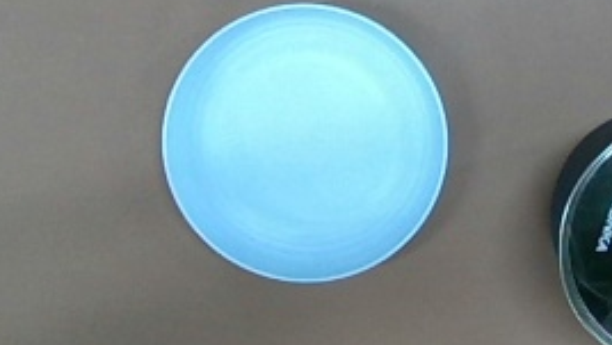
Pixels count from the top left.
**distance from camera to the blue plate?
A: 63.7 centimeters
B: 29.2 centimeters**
A

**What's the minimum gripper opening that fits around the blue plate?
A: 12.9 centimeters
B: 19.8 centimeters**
B

